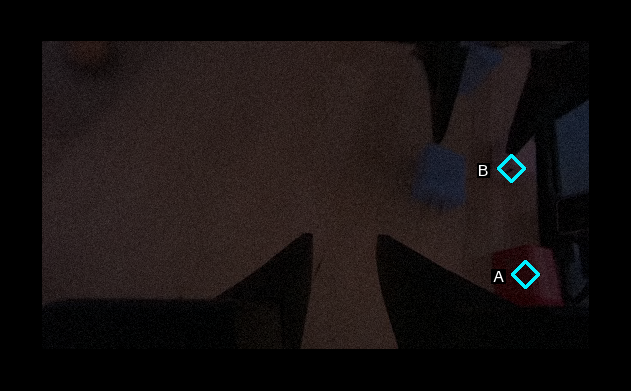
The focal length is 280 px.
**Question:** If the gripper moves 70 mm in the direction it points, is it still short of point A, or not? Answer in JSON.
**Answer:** {"estimate": true}

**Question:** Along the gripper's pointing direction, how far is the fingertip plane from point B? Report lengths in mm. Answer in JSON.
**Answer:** {"estimate_mm": 205}

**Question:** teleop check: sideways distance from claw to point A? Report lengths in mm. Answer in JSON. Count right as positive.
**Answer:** {"right_mm": 171}

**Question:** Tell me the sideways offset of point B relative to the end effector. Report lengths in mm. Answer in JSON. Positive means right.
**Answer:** {"right_mm": 207}

